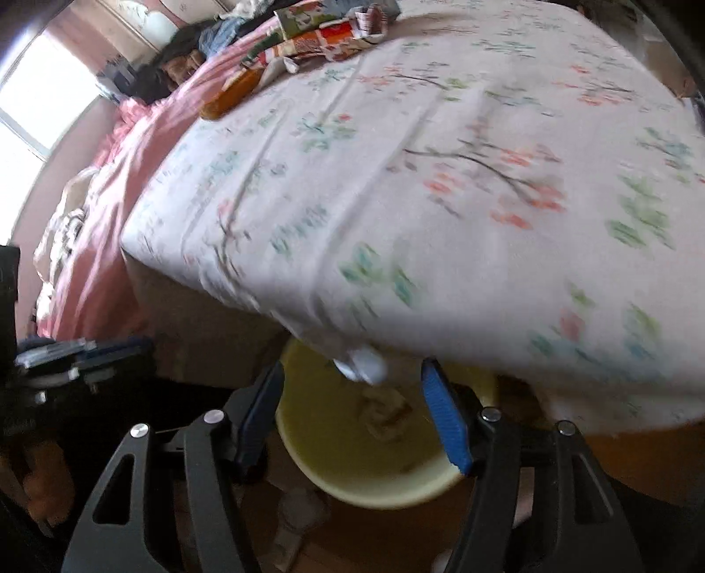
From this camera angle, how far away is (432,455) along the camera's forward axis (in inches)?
11.87

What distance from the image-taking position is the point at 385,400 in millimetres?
382

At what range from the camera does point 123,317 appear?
250mm

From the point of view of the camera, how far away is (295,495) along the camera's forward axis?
391 millimetres

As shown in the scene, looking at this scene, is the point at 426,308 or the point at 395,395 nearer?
the point at 426,308

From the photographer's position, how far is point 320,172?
0.272 feet

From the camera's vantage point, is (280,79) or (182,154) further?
(182,154)

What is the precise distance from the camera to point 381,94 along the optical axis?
94 mm

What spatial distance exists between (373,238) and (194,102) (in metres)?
0.418

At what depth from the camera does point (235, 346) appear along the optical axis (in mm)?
371

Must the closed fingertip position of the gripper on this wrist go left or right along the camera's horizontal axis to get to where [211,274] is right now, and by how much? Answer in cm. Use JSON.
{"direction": "left", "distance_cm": 6.2}

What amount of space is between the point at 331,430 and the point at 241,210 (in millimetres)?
293

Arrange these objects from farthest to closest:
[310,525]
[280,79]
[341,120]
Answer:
[310,525] > [280,79] > [341,120]

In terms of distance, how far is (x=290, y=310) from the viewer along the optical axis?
0.090 metres

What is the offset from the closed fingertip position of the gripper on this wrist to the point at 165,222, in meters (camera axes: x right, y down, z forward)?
(-0.117, -0.082, 0.005)

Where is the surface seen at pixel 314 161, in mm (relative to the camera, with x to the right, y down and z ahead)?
(-13, -48, 87)

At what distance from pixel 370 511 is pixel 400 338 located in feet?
1.558

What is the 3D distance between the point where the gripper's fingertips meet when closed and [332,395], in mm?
239

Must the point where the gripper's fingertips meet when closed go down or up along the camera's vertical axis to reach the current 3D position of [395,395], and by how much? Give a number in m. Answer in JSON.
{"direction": "down", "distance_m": 0.109}

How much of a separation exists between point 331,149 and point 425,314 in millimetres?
67

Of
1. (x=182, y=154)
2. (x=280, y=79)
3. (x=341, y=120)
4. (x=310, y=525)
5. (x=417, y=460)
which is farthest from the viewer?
(x=310, y=525)

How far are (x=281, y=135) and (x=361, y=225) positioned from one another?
3.19 inches

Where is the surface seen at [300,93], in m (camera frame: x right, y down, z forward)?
(-0.032, -0.125, 0.131)

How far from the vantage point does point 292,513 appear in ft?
1.257

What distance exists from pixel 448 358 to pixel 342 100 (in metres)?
0.119

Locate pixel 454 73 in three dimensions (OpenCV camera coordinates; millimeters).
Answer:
(45, -98, 83)
